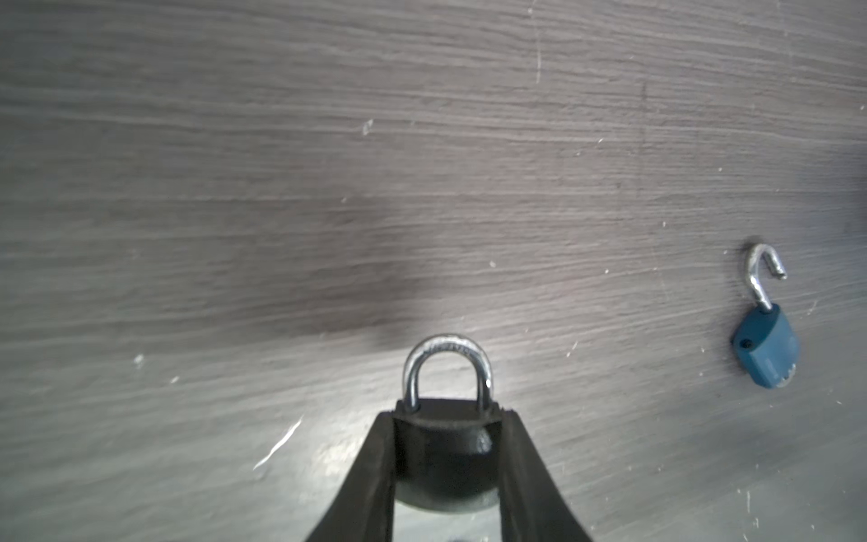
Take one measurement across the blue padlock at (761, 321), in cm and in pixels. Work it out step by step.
Physical size ≈ 8.2 cm
Endpoints: (748, 250), (773, 387)
Size in the image = √((773 - 748)² + (387 - 250)²) = 139 px
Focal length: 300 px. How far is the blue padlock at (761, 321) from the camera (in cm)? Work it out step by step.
Distance = focal length × physical size / size in the image = 300 × 8.2 / 139 = 17.7 cm
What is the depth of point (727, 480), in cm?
20.7
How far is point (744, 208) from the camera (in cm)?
18.7
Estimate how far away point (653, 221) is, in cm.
16.7
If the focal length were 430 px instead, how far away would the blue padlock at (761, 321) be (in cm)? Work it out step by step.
Distance = focal length × physical size / size in the image = 430 × 8.2 / 139 = 25.4 cm
